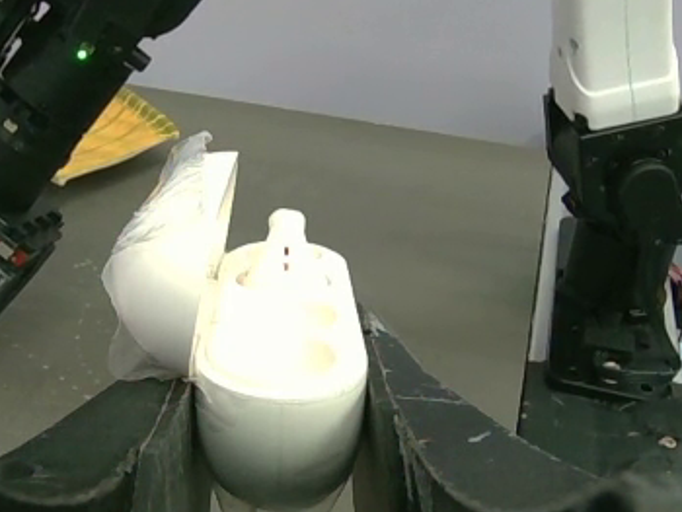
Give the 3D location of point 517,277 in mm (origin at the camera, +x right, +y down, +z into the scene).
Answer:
(126, 15, 560)

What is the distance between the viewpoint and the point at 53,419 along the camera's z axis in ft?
1.359

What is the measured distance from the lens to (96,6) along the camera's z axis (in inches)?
14.09

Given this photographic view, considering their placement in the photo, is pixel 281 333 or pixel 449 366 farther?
pixel 449 366

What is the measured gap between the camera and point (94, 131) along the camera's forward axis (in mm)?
697

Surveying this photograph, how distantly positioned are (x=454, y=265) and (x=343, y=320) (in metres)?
0.459

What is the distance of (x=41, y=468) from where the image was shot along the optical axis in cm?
7.2

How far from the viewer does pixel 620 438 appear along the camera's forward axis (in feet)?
1.410

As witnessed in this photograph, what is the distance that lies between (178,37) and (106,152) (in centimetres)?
27.1

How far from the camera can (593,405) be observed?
0.454 m

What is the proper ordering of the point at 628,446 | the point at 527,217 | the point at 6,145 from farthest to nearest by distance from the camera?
the point at 527,217, the point at 628,446, the point at 6,145

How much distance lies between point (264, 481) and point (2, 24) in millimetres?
343

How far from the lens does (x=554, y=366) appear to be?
470 millimetres

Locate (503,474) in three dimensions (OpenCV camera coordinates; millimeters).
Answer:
(15, 21, 74)

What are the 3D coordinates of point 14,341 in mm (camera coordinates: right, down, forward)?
(-205, 54, 464)

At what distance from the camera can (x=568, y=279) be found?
0.518 m

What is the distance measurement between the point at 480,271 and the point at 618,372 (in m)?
0.134

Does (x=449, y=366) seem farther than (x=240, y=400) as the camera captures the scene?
Yes

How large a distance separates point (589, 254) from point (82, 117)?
317mm

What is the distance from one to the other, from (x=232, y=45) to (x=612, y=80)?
1.712 feet

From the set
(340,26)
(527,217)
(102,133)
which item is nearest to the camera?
(527,217)

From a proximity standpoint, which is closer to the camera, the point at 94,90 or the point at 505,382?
the point at 94,90

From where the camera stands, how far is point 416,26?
780mm
